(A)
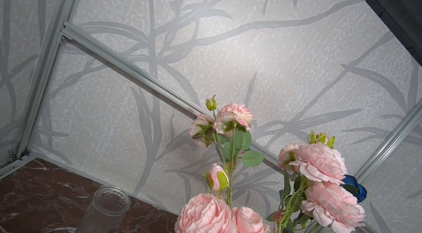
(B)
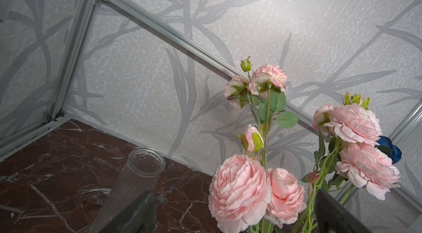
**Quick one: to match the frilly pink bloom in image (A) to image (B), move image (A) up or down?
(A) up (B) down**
A

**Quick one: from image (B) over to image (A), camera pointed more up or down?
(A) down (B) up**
B

